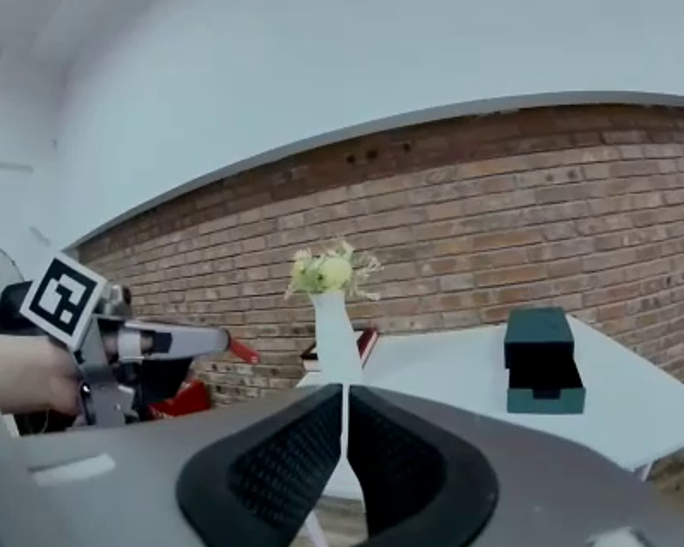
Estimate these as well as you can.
distance from camera to point x=275, y=235: 97.9 centimetres
range delta point x=192, y=270 minus point x=336, y=376: 59.2 centimetres
point x=528, y=71–point x=275, y=235 distance: 101.7 centimetres
d(point x=192, y=270, point x=561, y=143): 157.3 centimetres
point x=566, y=141 distance to camera: 62.5 centimetres
